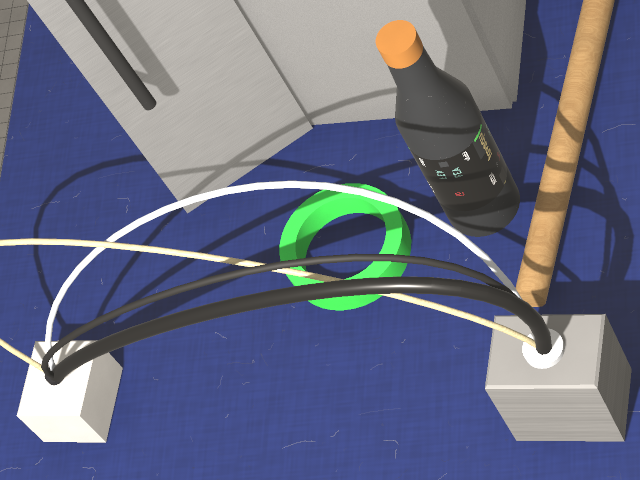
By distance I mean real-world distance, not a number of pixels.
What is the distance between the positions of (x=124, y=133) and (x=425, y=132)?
15.13 inches

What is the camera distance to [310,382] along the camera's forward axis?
1.640 m

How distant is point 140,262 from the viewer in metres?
1.756

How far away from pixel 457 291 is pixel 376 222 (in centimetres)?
33.0

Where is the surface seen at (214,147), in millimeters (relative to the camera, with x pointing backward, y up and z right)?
(-1720, 76, -86)

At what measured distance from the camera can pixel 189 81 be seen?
5.425ft

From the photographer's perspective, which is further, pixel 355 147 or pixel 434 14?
pixel 355 147

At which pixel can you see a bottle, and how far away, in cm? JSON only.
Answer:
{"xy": [448, 136], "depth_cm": 154.1}

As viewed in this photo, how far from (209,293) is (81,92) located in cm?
26.5

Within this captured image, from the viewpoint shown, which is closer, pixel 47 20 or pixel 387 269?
pixel 47 20

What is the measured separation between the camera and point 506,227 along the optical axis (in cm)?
165.2

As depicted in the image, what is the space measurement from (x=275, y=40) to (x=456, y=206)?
7.79 inches

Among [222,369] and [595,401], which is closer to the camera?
[595,401]

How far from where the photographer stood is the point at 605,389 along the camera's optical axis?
4.837ft

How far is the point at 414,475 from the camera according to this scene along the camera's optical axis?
61.77 inches

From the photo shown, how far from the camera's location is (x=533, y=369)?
1475 mm

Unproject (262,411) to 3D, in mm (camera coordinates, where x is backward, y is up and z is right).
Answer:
(-1642, -134, -45)

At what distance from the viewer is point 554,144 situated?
5.401 feet
